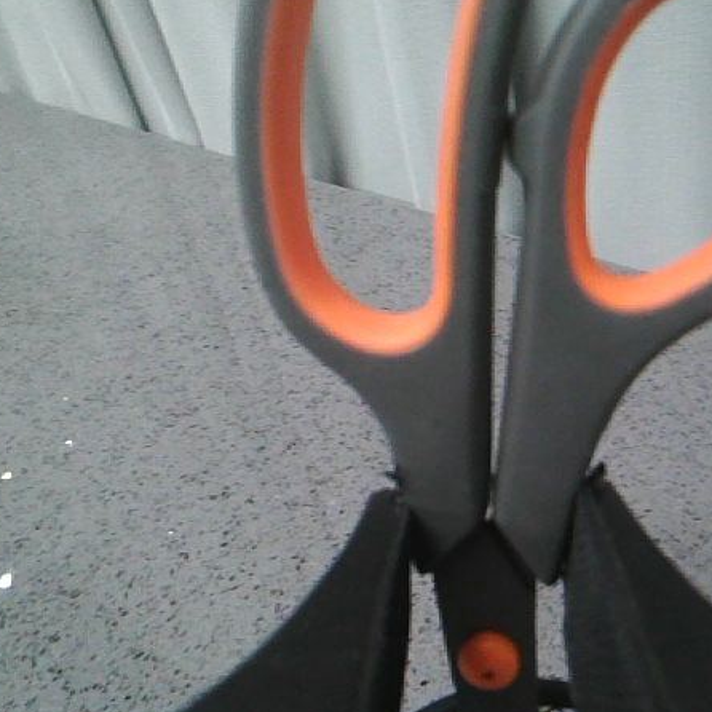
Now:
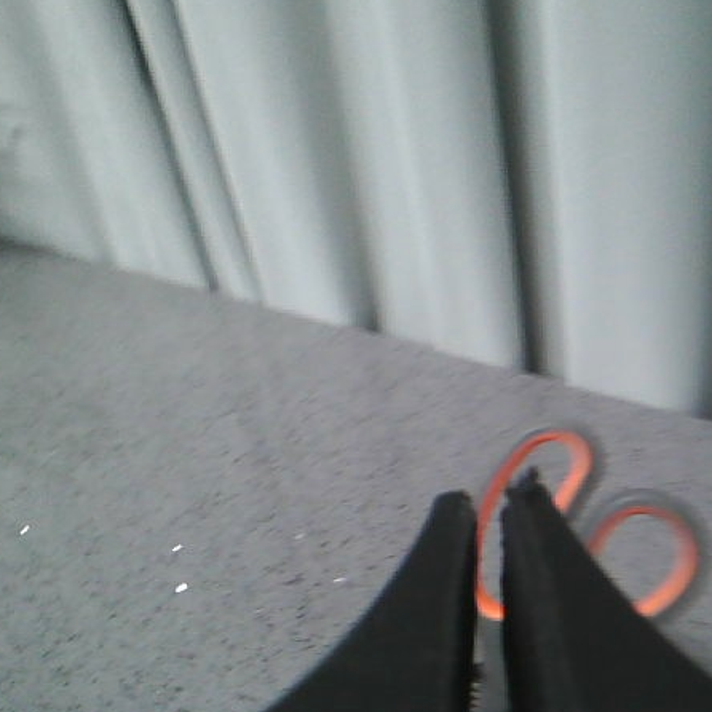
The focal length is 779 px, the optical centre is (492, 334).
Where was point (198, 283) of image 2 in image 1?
[126, 121]
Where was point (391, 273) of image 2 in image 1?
[361, 108]
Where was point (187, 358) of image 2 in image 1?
[105, 207]
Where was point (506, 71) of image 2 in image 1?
out of view
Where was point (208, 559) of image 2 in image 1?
[108, 462]
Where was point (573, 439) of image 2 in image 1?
hidden
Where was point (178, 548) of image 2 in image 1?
[70, 445]
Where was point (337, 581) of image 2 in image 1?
[276, 498]
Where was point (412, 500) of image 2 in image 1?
hidden
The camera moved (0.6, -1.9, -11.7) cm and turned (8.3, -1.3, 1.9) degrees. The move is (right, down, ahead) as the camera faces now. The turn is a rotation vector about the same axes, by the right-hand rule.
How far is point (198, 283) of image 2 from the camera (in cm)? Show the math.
Match in image 1: (126, 121)
Lens distortion: small
Corrected for the turn = (126, 121) rotated by (-8.3, 1.3, -1.9) degrees = (152, 251)
Parallax in x = 152 - 198 = -46 px
Pixels from centre = 152 - 492 = -340 px
Depth = (focal length * move right - pixels from centre * move ahead) / parallax = (779 * 0.6 - (-340) * (-11.7)) / (-46) = (467.4 - 3978) / (-46) = -3510.6 / (-46) = 76.3 cm
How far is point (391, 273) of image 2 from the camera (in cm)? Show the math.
Match in image 1: (361, 108)
Lens distortion: small
Corrected for the turn = (361, 108) rotated by (-8.3, 1.3, -1.9) degrees = (377, 231)
Parallax in y = 231 - 273 = -42 px
Pixels from centre = 231 - 334 = -103 px
Depth = (focal length * move down - pixels from centre * move ahead) / parallax = (779 * (-1.9) - (-103) * (-11.7)) / (-42) = (-1480.1 - 1205.1) / (-42) = -2685.2 / (-42) = 63.9 cm
